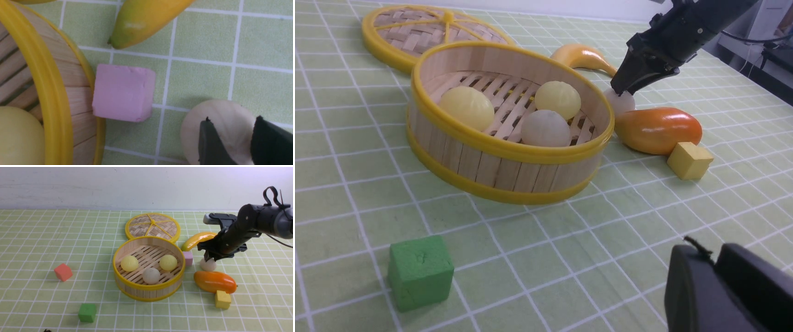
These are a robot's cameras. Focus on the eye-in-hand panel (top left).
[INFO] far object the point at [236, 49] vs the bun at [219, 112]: the point at [236, 49]
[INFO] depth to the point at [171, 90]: 6 in
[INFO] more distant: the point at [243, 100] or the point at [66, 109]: the point at [243, 100]
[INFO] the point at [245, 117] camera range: 5 in
